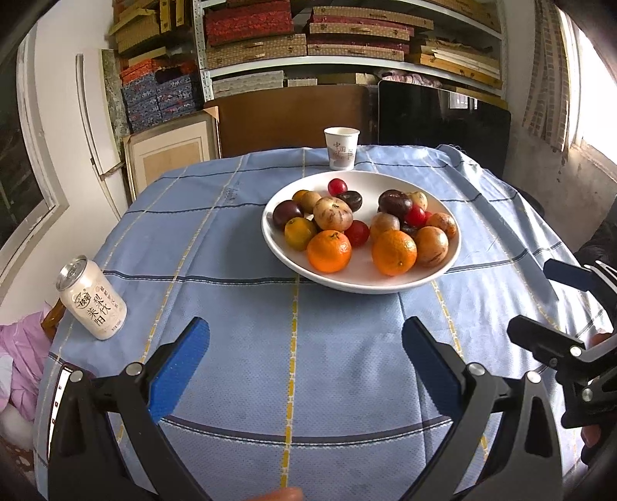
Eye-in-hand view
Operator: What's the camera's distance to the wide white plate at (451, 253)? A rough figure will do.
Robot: It's about 0.23m away.
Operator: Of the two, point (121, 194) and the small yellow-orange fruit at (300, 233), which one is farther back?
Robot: Point (121, 194), I'd say.
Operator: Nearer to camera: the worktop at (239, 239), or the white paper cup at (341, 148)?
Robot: Closer: the worktop
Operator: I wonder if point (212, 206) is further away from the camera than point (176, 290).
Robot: yes
